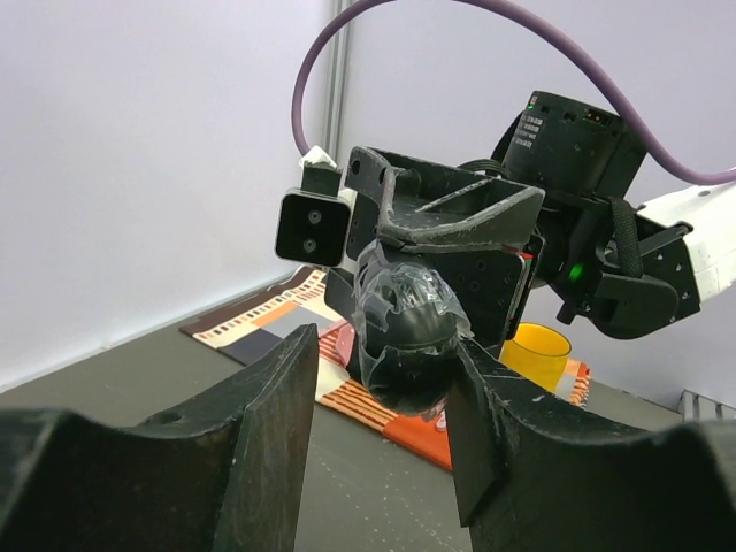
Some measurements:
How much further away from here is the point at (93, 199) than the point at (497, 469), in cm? About 50.6 centimeters.
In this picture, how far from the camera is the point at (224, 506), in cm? About 6.3 centimeters.
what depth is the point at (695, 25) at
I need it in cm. About 59.5 centimeters.
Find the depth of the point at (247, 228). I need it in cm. About 83.6 centimeters.
